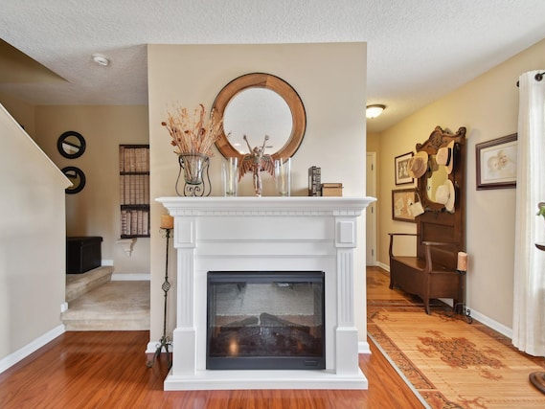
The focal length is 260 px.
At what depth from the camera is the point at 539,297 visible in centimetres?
209

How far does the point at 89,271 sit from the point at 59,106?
2261mm

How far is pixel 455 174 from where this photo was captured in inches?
119

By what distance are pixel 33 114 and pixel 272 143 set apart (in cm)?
351

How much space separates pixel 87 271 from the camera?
10.1 ft

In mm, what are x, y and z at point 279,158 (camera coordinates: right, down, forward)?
(50, -381, 2134)

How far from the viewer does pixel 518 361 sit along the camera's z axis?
2081 millimetres

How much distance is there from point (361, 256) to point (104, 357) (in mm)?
2239

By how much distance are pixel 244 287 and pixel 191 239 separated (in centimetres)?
53

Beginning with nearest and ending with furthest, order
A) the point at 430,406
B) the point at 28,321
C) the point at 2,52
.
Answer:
1. the point at 430,406
2. the point at 28,321
3. the point at 2,52

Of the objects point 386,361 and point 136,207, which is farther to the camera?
point 136,207

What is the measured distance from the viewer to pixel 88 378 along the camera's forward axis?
174cm

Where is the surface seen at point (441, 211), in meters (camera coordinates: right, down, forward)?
(2.04, 0.08, 3.25)

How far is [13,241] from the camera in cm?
191

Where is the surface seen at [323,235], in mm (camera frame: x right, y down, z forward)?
(354, 216, 1842)

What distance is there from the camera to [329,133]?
7.16 ft

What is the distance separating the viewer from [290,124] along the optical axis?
2169 millimetres

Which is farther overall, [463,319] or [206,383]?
[463,319]

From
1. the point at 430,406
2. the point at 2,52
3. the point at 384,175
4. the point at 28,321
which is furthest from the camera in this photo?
the point at 384,175

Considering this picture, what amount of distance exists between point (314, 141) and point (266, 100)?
531 mm

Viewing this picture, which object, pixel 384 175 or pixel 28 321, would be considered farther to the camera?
pixel 384 175

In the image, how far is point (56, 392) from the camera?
1615 millimetres

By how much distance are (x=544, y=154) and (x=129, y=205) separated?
425 centimetres
